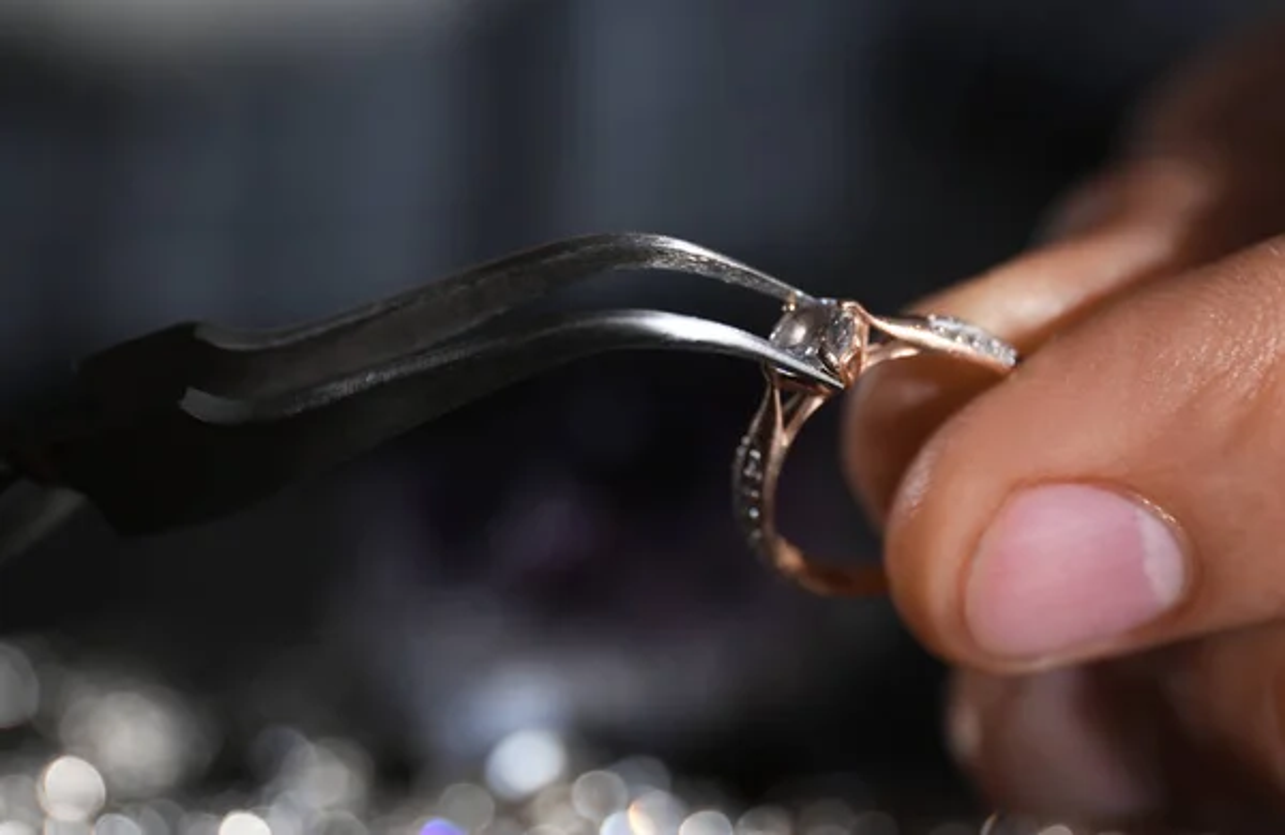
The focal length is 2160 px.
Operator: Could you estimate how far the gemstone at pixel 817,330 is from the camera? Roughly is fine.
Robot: ~12cm
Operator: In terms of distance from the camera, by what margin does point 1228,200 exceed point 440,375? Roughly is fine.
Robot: ~5cm
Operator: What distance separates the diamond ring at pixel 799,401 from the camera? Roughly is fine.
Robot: ~13cm
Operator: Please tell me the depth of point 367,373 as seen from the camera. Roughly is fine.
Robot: ~12cm
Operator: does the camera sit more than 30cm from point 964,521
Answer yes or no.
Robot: no
